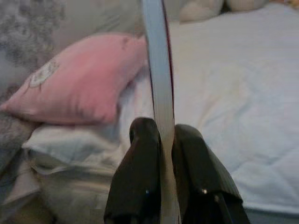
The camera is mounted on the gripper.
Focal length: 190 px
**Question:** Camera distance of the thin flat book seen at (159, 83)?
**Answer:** 83 millimeters.

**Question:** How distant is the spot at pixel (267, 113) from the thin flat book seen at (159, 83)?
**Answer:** 329 millimeters.

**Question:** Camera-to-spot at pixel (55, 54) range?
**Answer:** 576 millimeters.

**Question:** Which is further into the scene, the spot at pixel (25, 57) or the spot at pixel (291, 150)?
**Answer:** The spot at pixel (25, 57).

